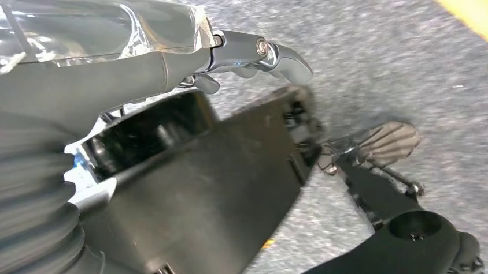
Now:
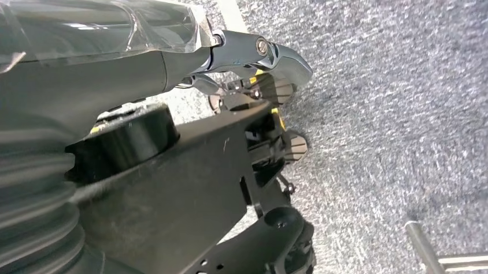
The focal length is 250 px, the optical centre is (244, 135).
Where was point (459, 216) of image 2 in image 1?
out of view
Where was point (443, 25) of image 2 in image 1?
out of view
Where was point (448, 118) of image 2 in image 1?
out of view
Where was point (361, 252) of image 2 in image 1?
out of view
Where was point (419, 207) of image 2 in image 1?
out of view
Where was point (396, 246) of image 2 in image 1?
out of view
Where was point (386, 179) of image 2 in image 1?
out of view
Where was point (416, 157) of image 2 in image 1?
out of view
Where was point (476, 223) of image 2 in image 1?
out of view
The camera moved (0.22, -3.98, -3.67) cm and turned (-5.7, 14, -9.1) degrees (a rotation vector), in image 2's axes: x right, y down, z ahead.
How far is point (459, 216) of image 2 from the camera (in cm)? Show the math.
Match in image 1: out of view, so can't triangulate
Estimated depth ~ 73.3 cm
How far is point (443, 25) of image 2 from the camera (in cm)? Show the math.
Match in image 1: out of view, so can't triangulate
Estimated depth ~ 55.9 cm
